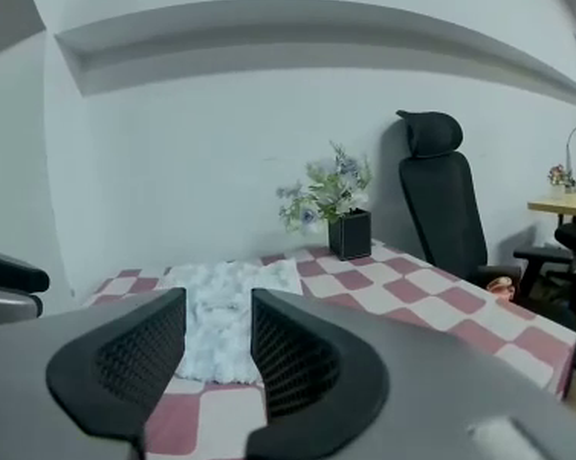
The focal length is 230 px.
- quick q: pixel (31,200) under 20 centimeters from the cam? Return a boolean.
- False
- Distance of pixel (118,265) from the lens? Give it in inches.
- It's 24.3 inches away.
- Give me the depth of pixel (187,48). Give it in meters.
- 0.514 meters or so.
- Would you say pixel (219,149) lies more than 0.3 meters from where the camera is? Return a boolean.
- True
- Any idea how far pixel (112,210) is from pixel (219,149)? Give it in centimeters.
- 39.4 centimeters
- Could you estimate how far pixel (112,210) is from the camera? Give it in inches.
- Approximately 22.4 inches.
